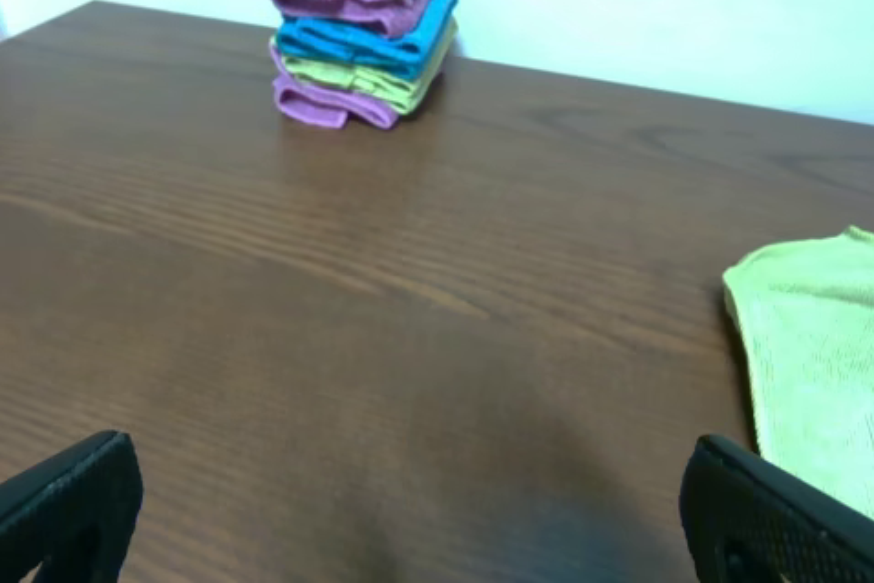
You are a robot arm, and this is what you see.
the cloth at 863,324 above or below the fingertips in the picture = above
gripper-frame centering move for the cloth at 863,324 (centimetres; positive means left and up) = -26.4, -11.2
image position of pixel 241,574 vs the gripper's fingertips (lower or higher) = lower
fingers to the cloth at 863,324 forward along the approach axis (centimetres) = 21.7
